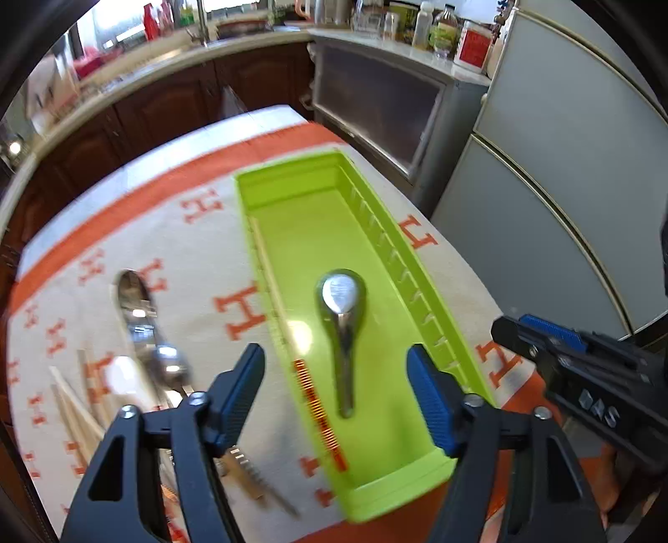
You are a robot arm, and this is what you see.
Depth-wise, of the spot at pixel (424, 75) and the spot at pixel (421, 397), the nearer is the spot at pixel (421, 397).
The distance from the camera to the spot at pixel (268, 488) is 14.0 centimetres.
From the viewpoint, the spot at pixel (230, 353) is farther than the spot at pixel (151, 414) by approximately 12.5 centimetres.
The spot at pixel (491, 104) lies at roughly 34.5 centimetres from the camera.
The depth of the spot at pixel (467, 212) is 55.6 centimetres.
